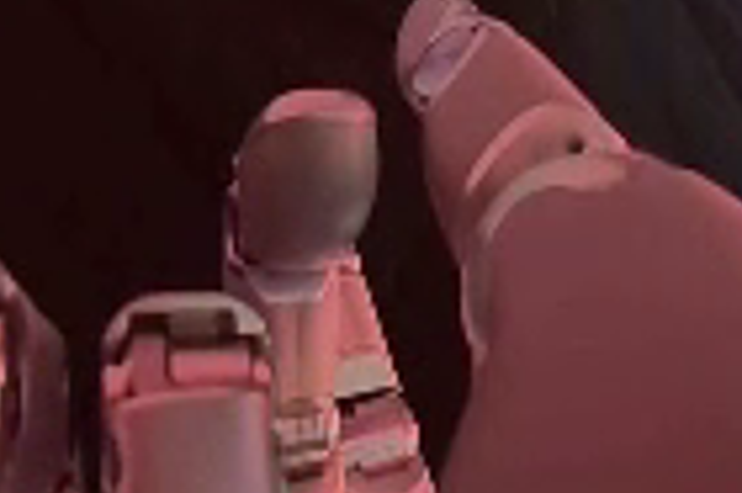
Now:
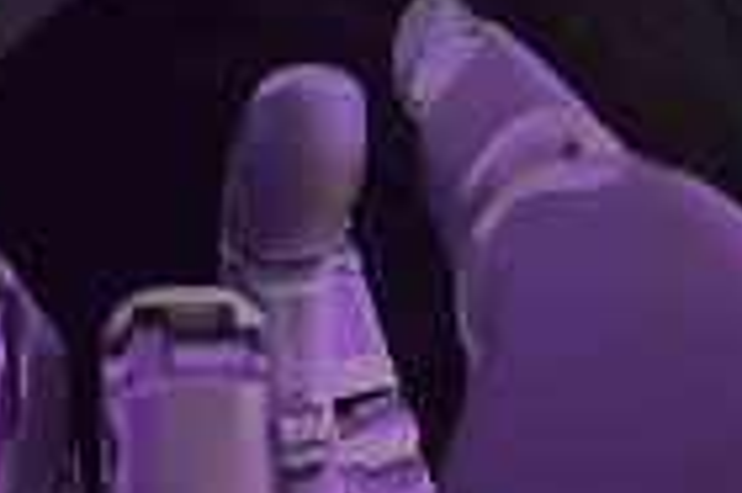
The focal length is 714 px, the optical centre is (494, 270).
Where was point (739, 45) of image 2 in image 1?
[707, 40]
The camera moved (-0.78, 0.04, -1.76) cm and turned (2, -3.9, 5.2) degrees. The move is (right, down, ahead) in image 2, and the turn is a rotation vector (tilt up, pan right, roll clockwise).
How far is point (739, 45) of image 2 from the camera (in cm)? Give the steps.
Same point in image 1: (707, 40)
Lens distortion: too large to triangulate
Estimated depth ≈ 158.0 cm
